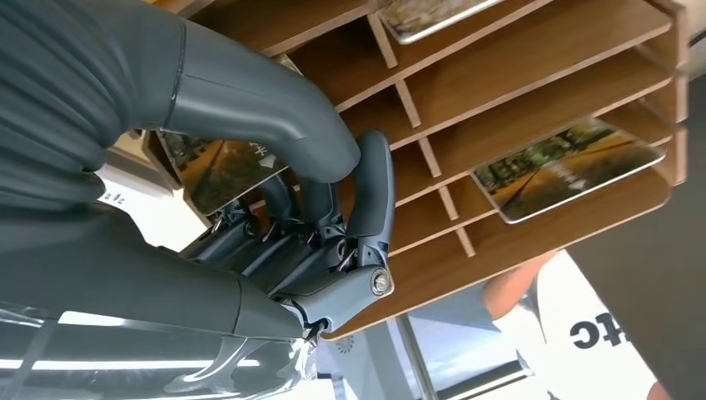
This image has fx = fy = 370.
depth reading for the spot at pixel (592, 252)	28.3 cm.
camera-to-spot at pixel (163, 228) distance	30.3 cm.
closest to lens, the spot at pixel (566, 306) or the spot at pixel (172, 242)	The spot at pixel (172, 242).
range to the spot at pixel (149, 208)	24.5 cm.
